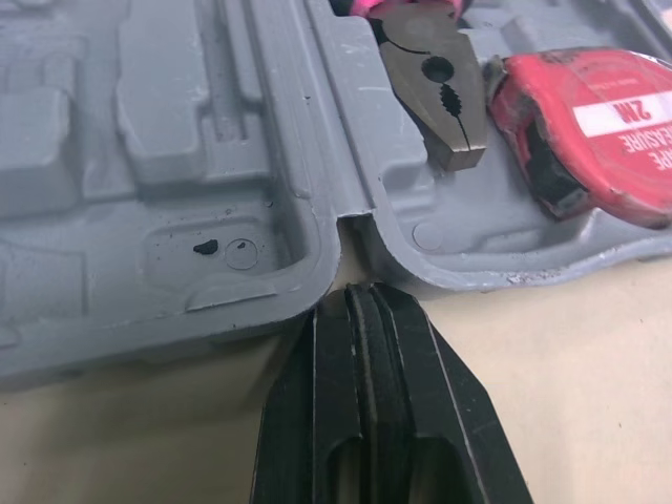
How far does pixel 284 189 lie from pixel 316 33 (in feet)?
0.153

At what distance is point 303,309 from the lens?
0.073 metres

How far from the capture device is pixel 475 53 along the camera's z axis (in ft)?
0.406

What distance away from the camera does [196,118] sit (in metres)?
0.092

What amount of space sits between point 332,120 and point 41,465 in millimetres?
94

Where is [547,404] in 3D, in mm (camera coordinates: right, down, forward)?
(50, 37, 99)

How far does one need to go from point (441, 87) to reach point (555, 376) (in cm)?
8.0

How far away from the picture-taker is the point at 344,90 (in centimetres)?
9.8

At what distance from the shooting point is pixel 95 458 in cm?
8.3

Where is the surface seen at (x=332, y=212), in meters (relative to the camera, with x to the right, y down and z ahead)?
(-0.001, -0.008, 0.082)

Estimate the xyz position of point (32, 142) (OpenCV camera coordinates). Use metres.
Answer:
(-0.062, -0.023, 0.082)

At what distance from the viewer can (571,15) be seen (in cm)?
14.5

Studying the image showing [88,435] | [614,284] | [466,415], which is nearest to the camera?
[466,415]

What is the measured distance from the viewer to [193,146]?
0.289 feet

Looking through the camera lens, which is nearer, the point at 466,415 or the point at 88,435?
the point at 466,415

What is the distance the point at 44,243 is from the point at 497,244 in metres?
0.102

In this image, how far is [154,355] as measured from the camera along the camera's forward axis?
0.078m

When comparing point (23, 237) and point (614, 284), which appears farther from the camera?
point (614, 284)

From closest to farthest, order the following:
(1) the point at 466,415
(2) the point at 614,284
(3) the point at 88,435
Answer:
(1) the point at 466,415 → (3) the point at 88,435 → (2) the point at 614,284

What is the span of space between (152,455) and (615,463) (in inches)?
4.10

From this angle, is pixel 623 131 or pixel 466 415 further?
pixel 623 131

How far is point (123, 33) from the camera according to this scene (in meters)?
0.099

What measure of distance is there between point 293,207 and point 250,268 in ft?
0.061
